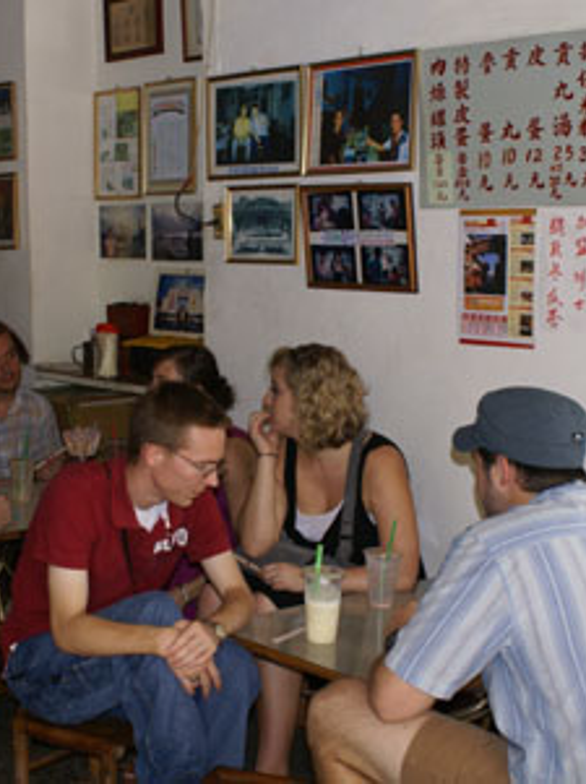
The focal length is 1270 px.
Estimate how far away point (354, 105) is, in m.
3.448
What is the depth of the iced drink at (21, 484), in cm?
420.0
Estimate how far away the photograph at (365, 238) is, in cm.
349.6
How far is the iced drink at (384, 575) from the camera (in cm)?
300.0
